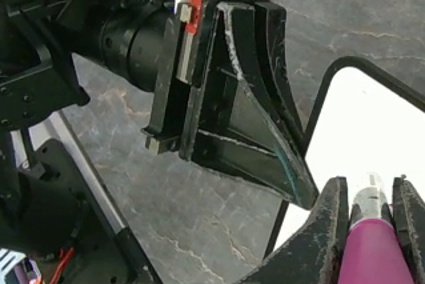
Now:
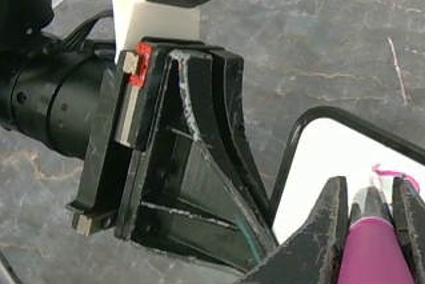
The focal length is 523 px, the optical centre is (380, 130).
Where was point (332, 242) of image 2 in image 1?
on the gripper
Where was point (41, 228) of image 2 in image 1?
[128, 155]
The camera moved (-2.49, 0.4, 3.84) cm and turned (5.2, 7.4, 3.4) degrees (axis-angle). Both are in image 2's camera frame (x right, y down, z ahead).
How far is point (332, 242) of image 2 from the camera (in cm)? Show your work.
Match in image 1: it moves with the camera, so can't triangulate
Estimated depth: about 9.9 cm
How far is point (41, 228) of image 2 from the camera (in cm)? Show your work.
Match in image 1: (128, 155)
Lens distortion: small
Without the rotation = (128, 155) rotated by (-5.2, -7.4, -3.4) degrees = (39, 225)
Shift in y = 225 - 228 = -3 px, too small to triangulate
Estimated depth: about 42.0 cm
